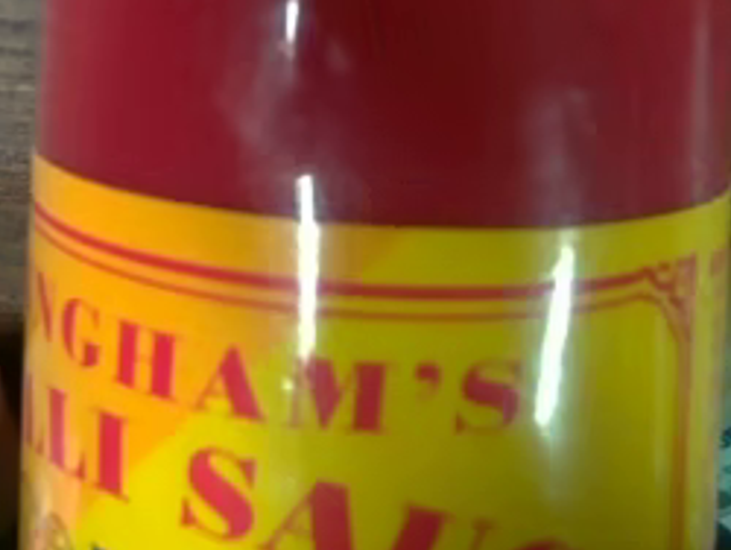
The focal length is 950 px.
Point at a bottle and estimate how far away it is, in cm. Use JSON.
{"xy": [384, 130], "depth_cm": 5.3}
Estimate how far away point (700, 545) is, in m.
0.067
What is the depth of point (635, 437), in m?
0.060
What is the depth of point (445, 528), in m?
0.056
